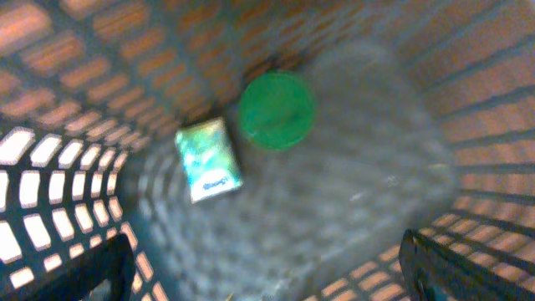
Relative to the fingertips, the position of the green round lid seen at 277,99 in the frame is higher.
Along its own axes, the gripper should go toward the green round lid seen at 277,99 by 0.8 cm right and 0.8 cm up.
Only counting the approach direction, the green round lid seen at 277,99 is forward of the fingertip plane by 16.7 cm.
